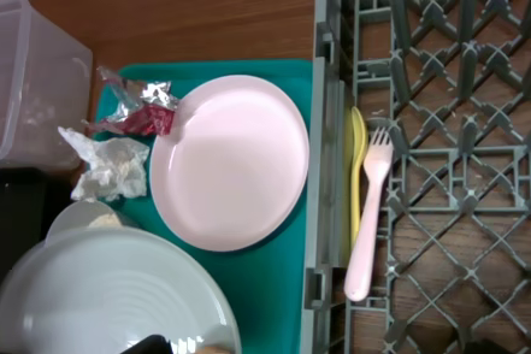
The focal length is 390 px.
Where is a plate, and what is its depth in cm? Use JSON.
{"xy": [230, 158], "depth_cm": 42.2}
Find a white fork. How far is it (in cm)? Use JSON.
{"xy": [377, 161], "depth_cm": 34.1}
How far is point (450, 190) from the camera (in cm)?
33.9
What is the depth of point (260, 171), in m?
0.41
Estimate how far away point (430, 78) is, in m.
0.36
